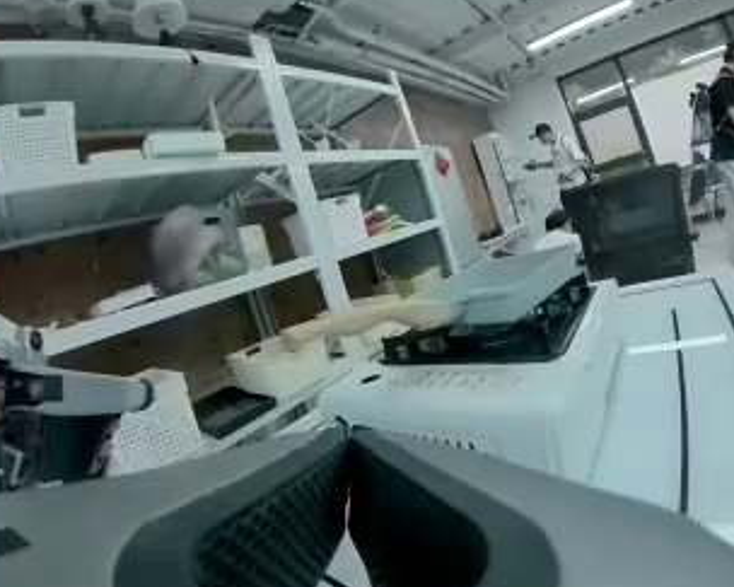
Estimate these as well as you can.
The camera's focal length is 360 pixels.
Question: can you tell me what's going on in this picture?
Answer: a dark gripper points toward a white portable stove with a pale pan on it, with white shelves of baskets to the left and people in the background of the room.

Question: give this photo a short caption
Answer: pan on a portable stove

Question: Assess if the stove @ (x=488, y=397) is at a larger distance from the camera than the frying pan @ (x=508, y=291). Write 1 for yes and 0 for no.
Answer: 0

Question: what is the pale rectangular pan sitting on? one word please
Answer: stove

Question: what is the distance from camera to the spot at pixel (x=430, y=129) minus the distance to the spot at pixel (x=102, y=382)
Report lengths in inches. No need to be exact. Use a full sentence.
Answer: The difference in camera distance, the spot at pixel (x=430, y=129) minus the spot at pixel (x=102, y=382), is 138 in.

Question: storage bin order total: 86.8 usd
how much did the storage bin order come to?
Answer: the order came to 86.8 usd.

